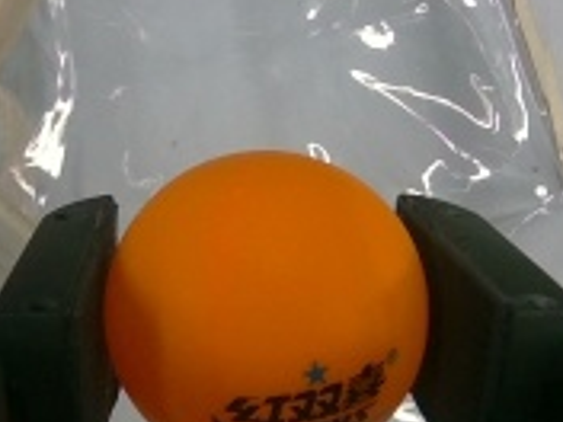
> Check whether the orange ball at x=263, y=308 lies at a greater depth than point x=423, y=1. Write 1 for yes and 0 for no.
0
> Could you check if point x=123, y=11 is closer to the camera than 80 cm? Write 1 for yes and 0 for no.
1
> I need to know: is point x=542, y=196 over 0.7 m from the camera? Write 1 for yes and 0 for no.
0
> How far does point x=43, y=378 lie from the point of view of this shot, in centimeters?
about 7.4 cm
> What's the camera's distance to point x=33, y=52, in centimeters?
about 33.5 cm
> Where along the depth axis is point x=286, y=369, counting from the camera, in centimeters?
about 8.1 cm
